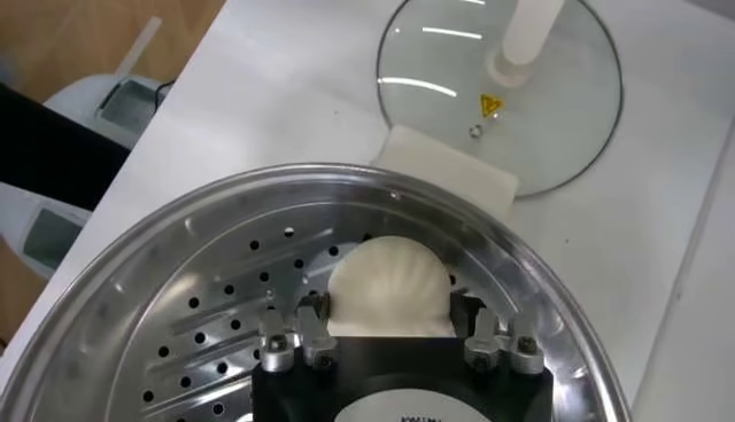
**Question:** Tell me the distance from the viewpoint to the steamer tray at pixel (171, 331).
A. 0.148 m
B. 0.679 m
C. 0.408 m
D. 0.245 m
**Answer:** D

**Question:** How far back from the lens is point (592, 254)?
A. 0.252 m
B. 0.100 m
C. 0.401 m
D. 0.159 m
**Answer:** C

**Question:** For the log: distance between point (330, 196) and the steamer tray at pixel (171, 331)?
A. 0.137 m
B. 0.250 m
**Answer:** A

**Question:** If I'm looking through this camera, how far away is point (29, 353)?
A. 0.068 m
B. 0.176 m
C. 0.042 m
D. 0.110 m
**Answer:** B

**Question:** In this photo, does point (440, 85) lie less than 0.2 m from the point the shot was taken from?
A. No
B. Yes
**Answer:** A

